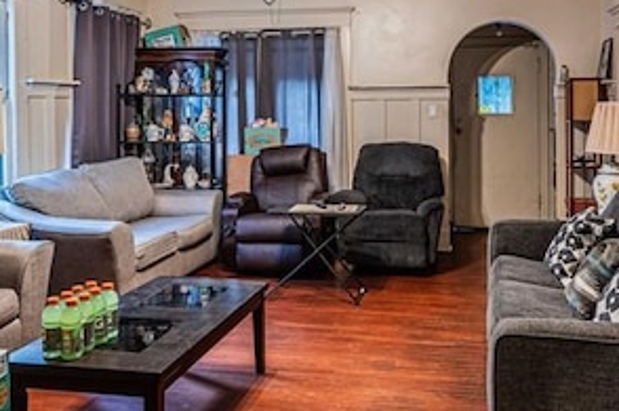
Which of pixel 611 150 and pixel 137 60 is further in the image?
pixel 137 60

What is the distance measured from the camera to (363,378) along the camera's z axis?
3174 millimetres

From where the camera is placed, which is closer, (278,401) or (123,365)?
(123,365)

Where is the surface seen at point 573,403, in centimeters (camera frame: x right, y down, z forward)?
(73, 53, 183)

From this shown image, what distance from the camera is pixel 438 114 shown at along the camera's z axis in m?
5.62

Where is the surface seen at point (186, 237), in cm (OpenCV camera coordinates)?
(-89, 21, 486)

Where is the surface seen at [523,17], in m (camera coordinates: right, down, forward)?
(1.83, -1.61, 5.28)

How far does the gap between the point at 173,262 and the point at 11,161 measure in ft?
4.33

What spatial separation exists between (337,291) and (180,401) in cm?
180

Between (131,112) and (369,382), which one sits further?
(131,112)

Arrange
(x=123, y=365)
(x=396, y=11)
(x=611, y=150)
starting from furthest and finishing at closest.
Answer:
(x=396, y=11) → (x=611, y=150) → (x=123, y=365)

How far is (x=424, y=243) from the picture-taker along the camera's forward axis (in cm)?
490

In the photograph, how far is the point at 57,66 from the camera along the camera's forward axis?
4.86 meters

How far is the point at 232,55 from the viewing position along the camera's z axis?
19.3 feet

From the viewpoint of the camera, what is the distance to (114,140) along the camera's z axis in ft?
18.3

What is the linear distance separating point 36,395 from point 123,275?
91 centimetres

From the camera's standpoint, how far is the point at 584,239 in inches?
116

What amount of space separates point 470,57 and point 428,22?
1275mm

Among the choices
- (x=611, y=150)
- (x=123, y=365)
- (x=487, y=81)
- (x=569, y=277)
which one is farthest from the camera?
(x=487, y=81)

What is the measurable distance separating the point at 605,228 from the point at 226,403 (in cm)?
187

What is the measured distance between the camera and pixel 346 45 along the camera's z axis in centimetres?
569

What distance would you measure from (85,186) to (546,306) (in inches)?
124

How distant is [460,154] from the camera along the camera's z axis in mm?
6742
